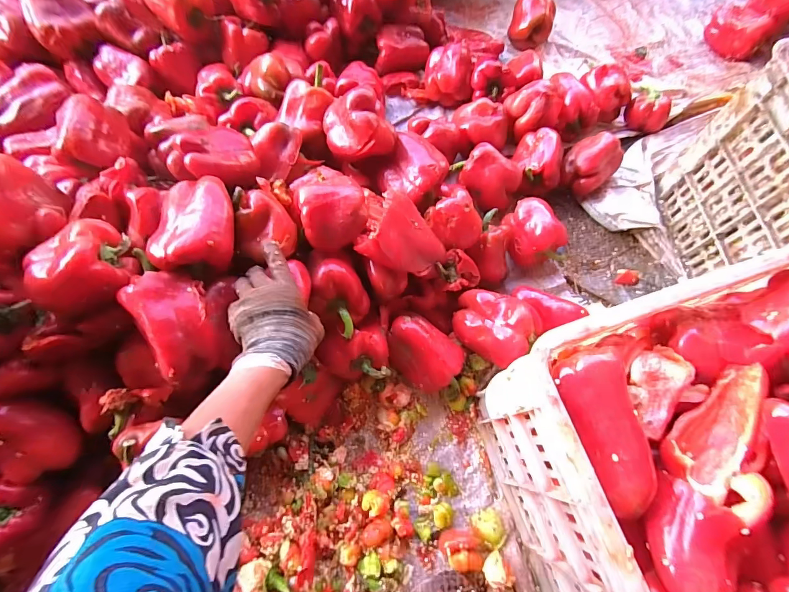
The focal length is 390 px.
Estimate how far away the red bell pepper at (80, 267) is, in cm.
42.8
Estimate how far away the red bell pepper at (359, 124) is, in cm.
57.5
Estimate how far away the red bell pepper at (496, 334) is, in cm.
55.8
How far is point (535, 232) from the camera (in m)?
0.603
